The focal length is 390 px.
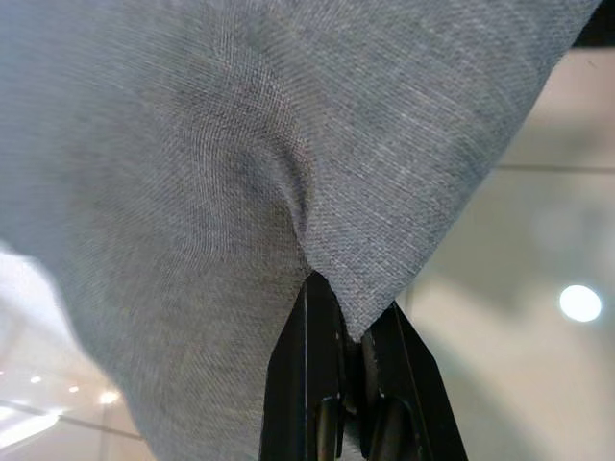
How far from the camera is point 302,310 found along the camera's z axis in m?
0.079

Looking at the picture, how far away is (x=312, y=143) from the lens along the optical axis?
89mm

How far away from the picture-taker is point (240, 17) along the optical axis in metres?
0.094

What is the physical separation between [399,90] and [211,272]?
0.229ft

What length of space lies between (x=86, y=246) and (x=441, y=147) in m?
0.125

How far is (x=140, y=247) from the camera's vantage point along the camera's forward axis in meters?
0.124

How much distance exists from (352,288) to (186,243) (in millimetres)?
56

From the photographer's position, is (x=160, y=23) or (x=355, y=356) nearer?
(x=355, y=356)

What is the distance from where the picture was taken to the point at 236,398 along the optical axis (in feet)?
0.343

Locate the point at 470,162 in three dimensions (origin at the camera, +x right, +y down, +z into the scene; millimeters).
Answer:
(30, -12, 71)

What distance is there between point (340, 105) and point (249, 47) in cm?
3.2

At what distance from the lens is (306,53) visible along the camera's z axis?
8.5 centimetres

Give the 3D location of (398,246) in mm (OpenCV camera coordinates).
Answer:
(18, 4, 77)

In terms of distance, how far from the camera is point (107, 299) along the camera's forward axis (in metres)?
0.134

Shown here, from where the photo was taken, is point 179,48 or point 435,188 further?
point 179,48

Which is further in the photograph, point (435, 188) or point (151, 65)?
point (151, 65)

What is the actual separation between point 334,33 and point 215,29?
0.036m

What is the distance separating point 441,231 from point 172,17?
92 mm

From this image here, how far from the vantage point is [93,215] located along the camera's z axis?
0.448ft

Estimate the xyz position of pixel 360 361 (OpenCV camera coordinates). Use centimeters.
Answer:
(1.0, 2.6, 7.3)

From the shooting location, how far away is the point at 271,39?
0.091 metres
